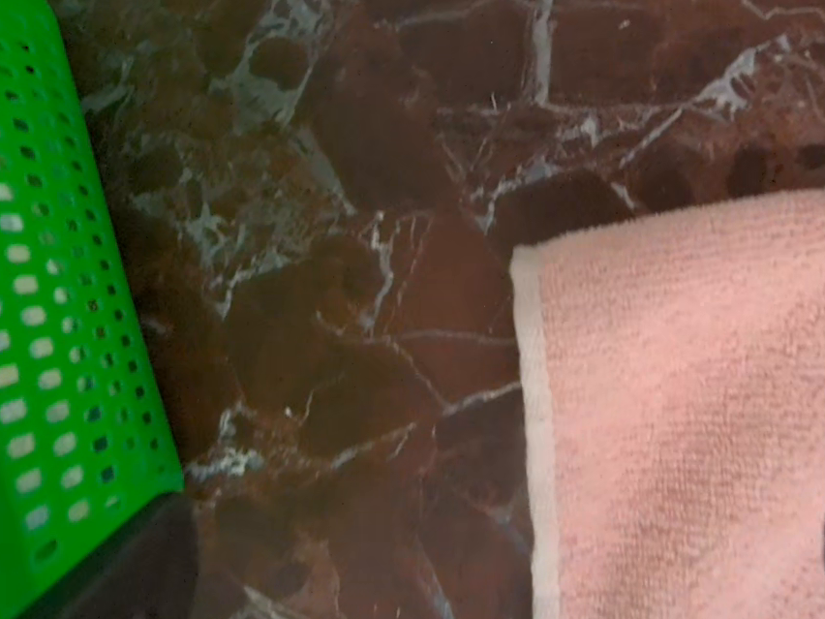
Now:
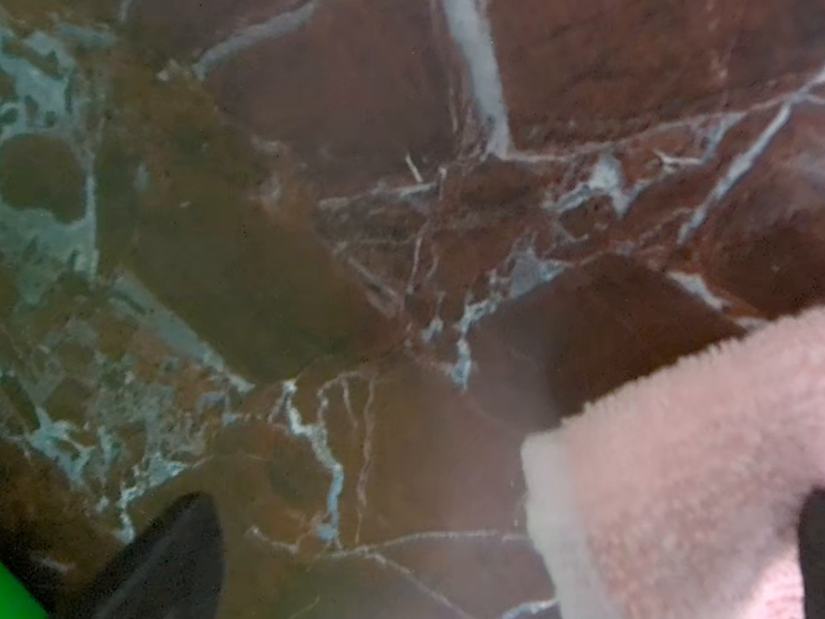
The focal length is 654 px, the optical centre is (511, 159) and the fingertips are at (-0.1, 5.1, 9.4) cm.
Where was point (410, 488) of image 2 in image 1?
[432, 296]
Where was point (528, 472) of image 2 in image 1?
[512, 272]
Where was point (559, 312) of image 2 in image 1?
[548, 195]
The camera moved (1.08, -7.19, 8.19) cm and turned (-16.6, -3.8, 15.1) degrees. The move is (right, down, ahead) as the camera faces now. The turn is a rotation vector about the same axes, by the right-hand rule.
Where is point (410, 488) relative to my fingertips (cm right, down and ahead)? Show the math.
Match in image 1: (432, 296)
Lens distortion: small
With the camera's turn undone = (432, 296) rotated by (16.6, 3.8, -15.1) degrees = (490, 116)
Parallax in y = 116 - 488 = -372 px
Pixels from centre = 116 - 159 = -43 px
Depth = (focal length · move down - pixels from centre · move ahead) / parallax = (654 · (-7.19) - (-43) · 8.19) / (-372) = (-4702.26 - (-352.17)) / (-372) = -4350.09 / (-372) = 11.7 cm
Right of the camera ≈ -1.8 cm
Down from the camera ≈ 5.5 cm
From the fingertips = (right, down, depth) - fingertips = (-1.8, 5.5, 11.7) - (-0.1, 5.1, 9.4) = (-1.7, 0.4, 2.3) cm
Would closing now pinch that exact spot? no
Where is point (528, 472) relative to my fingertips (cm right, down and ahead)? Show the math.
Match in image 1: (512, 272)
Lens distortion: small
With the camera's turn undone = (512, 272) rotated by (16.6, 3.8, -15.1) degrees = (559, 73)
Parallax in y = 73 - 472 = -399 px
Pixels from centre = 73 - 159 = -86 px
Depth = (focal length · move down - pixels from centre · move ahead) / parallax = (654 · (-7.19) - (-86) · 8.19) / (-399) = (-4702.26 - (-704.34)) / (-399) = -3997.92 / (-399) = 10.0 cm
Right of the camera ≈ 0.3 cm
Down from the camera ≈ 4.5 cm
From the fingertips = (right, down, depth) - fingertips = (0.3, 4.5, 10.0) - (-0.1, 5.1, 9.4) = (0.4, -0.6, 0.6) cm
Would closing now pinch that exact spot? maybe
